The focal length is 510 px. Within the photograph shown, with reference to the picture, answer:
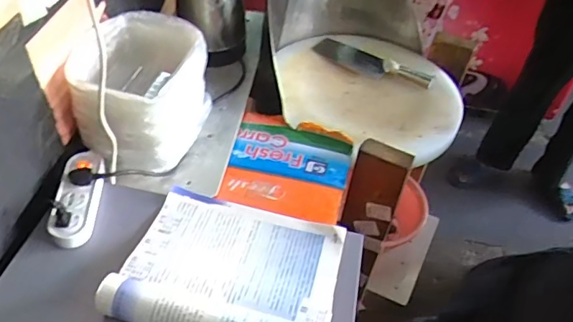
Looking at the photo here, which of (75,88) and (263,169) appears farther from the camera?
(263,169)

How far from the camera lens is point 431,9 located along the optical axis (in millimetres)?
2534

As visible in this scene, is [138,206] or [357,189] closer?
[138,206]

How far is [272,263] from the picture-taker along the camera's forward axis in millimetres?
762

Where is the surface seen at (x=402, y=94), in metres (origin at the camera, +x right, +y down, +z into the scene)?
(0.293, -0.168, 1.276)

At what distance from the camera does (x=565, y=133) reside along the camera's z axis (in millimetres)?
2081

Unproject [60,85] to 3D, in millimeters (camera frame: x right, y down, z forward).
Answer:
(-356, -118, 797)

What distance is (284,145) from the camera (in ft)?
3.323

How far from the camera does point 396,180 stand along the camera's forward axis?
3.333ft

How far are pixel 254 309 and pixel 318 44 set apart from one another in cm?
92.3

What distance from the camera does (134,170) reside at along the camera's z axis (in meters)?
0.868

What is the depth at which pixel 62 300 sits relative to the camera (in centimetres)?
66.6

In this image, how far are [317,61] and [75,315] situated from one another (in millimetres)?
898

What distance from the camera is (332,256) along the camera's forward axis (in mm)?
790

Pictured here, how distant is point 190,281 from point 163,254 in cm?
6.9

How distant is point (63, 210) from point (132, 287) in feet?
0.543

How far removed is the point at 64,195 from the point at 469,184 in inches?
75.17

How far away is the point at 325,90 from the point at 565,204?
1612 millimetres

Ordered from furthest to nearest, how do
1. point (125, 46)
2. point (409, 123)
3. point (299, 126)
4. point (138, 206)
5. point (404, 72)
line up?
point (404, 72)
point (409, 123)
point (299, 126)
point (125, 46)
point (138, 206)

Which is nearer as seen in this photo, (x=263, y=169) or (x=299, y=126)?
(x=263, y=169)

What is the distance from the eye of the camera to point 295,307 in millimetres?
700

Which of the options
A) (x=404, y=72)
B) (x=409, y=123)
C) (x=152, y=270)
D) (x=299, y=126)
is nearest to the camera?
(x=152, y=270)

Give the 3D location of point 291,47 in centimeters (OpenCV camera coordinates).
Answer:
(1.3, -31.1, 138.9)
